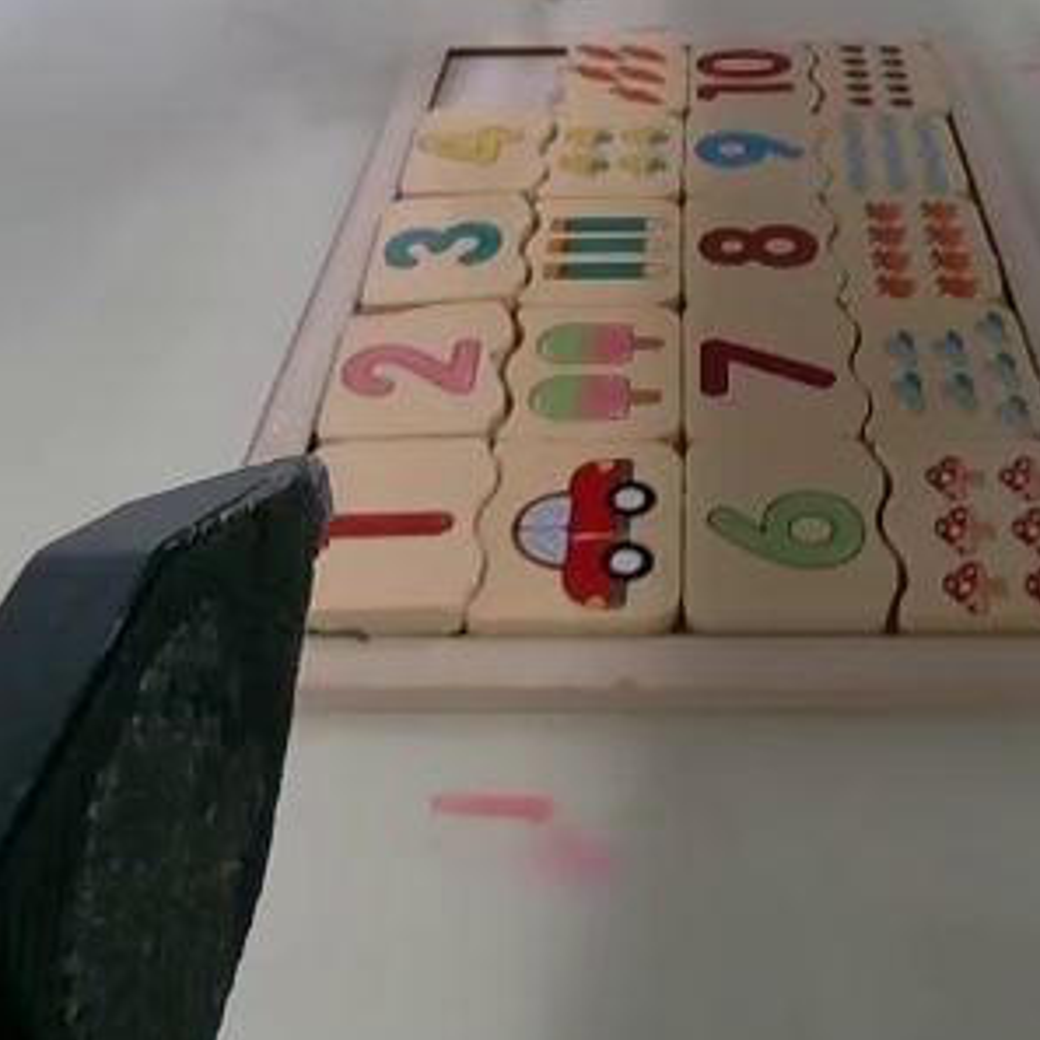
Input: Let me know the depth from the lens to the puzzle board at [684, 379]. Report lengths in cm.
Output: Maybe 22 centimeters.
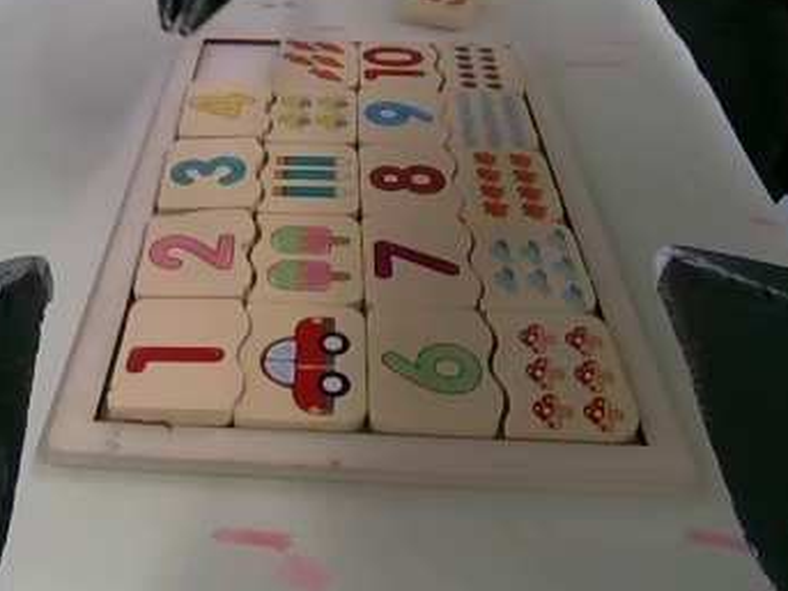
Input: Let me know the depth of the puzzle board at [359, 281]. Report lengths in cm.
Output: Maybe 22 centimeters.
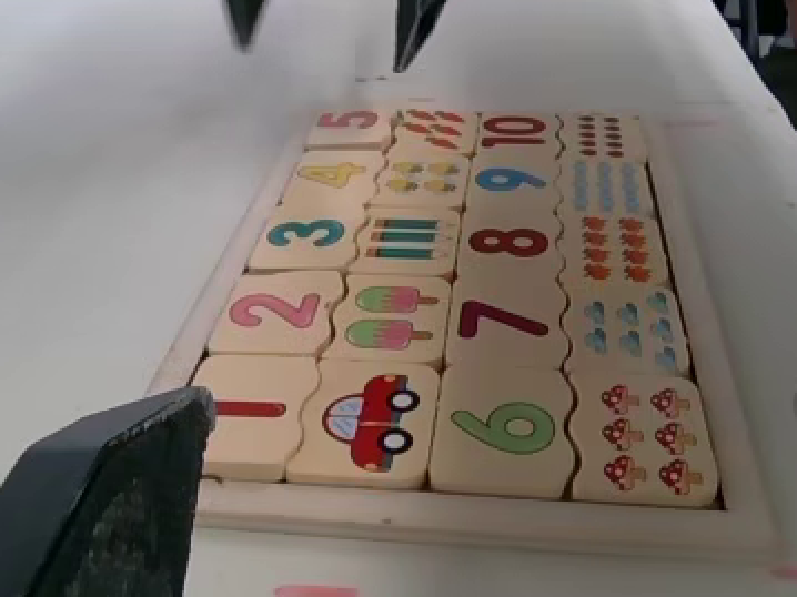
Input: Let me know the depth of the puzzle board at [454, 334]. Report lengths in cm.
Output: Maybe 21 centimeters.
